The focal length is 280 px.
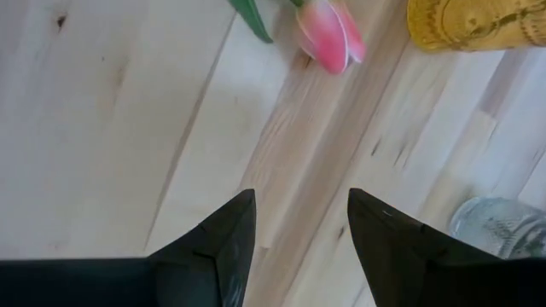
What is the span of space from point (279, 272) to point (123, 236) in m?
0.121

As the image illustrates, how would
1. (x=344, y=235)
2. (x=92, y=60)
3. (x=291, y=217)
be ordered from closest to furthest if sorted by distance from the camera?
(x=92, y=60)
(x=291, y=217)
(x=344, y=235)

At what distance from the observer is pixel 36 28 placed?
0.432 ft

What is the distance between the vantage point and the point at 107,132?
6.09 inches

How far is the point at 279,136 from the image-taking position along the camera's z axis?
7.51 inches

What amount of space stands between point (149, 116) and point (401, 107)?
183mm

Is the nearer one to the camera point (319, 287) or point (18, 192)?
point (18, 192)

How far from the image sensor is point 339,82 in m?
0.194

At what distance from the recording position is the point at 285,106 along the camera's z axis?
186 millimetres

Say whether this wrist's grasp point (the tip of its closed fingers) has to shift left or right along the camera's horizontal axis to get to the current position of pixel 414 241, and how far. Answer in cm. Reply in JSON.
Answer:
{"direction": "right", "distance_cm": 2.2}

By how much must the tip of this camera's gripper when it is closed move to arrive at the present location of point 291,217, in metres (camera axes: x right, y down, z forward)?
(0.001, 0.030, 0.104)

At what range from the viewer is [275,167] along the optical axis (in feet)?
0.645

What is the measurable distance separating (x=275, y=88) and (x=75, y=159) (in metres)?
0.124

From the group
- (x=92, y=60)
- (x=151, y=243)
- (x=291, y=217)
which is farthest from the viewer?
(x=291, y=217)

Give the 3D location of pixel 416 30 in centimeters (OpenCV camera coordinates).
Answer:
(10.0, -8.9, 19.3)

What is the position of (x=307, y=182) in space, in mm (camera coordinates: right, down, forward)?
(24, 21, 209)

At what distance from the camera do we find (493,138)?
26.5cm

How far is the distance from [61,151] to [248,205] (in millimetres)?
128

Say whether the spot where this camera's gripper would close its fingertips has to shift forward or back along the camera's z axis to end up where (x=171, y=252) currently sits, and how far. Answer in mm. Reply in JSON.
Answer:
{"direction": "back", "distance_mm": 50}

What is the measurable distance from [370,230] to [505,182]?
0.301 metres

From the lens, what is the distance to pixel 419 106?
22.3cm

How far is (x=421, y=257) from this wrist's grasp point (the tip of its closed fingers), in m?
0.054

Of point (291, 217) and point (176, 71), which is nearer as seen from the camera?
point (176, 71)

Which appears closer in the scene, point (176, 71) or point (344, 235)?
point (176, 71)

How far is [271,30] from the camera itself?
16.8 cm

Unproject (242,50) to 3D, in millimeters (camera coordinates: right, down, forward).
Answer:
(-20, -63, 166)
